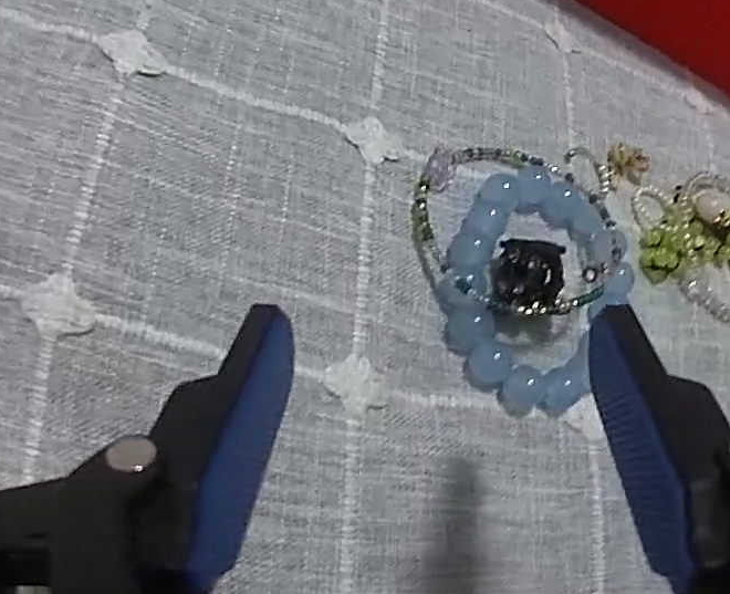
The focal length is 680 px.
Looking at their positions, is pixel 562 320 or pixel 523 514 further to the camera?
pixel 562 320

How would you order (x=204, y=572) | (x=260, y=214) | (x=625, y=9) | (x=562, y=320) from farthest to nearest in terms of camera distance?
1. (x=625, y=9)
2. (x=562, y=320)
3. (x=260, y=214)
4. (x=204, y=572)

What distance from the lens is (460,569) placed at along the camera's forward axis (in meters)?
0.159

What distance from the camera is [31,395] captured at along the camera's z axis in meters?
0.136

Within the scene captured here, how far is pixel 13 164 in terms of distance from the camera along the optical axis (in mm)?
148

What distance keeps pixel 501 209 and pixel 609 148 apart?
0.062 meters

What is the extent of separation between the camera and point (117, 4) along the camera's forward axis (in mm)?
169

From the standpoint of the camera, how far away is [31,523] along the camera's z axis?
0.078 m

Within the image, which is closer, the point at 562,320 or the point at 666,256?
the point at 562,320

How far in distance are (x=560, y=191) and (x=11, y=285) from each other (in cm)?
16.0

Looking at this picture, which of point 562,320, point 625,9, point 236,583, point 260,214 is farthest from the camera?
point 625,9

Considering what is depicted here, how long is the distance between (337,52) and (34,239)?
104mm

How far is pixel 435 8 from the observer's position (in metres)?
0.215

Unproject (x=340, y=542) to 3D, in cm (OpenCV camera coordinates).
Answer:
(-0.7, 5.7, 15.1)

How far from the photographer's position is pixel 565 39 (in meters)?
0.234

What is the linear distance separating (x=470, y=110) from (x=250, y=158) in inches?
2.98

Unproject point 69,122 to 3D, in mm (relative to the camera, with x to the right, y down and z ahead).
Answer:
(-75, -40, 155)

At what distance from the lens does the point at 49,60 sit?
0.516 feet

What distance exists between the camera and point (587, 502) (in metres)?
0.177

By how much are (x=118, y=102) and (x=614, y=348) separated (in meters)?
0.130

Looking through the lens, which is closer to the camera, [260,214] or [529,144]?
[260,214]

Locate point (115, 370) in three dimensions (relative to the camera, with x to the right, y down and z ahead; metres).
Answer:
(-0.055, 0.018, 0.145)

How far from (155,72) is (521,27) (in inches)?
5.19
